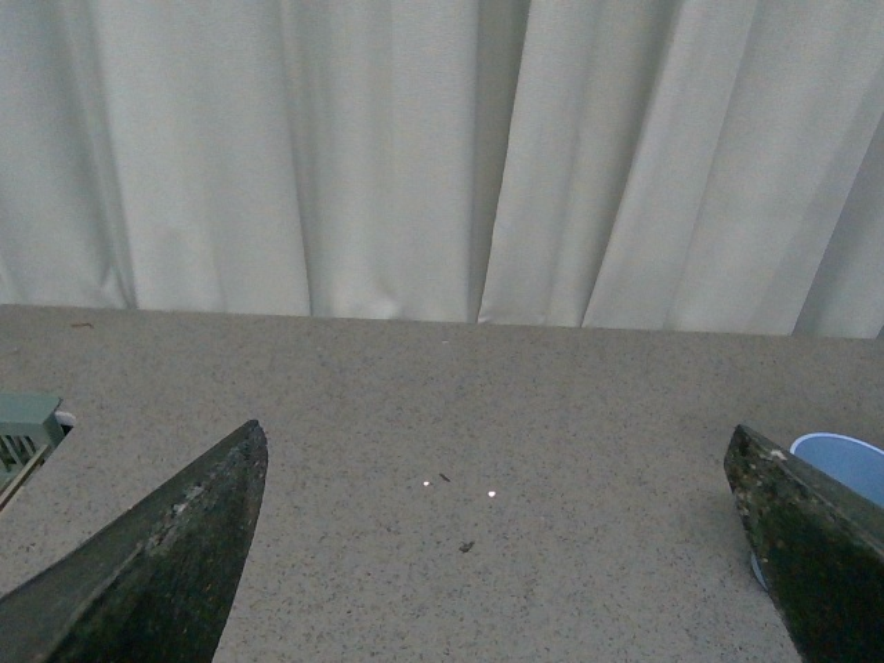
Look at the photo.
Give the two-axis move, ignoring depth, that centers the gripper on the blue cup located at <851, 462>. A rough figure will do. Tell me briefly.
268 millimetres to the right and 190 millimetres down, roughly.

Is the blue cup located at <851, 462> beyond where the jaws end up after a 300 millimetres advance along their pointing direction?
nope

